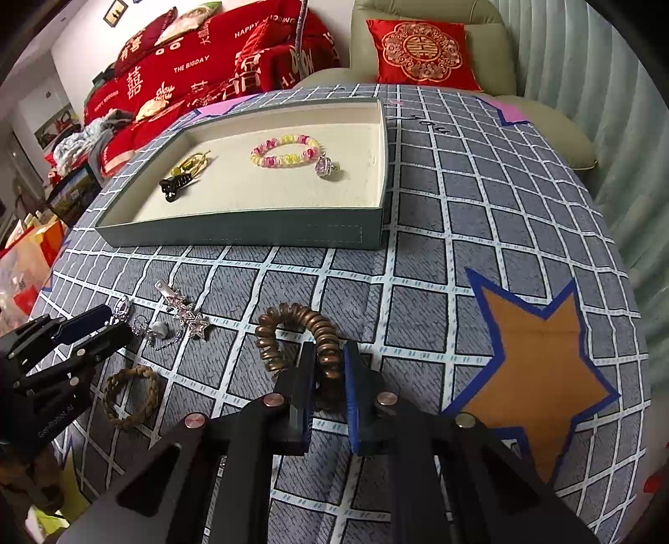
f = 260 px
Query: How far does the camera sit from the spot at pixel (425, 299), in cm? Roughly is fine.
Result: Approx. 14 cm
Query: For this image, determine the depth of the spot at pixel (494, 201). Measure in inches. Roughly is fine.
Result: Approx. 7 in
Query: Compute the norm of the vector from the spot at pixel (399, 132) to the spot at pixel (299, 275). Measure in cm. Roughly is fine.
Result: Approx. 21 cm
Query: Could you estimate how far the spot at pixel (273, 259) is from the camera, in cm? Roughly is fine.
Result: Approx. 17 cm
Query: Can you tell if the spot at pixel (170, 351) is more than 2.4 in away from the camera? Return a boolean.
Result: True
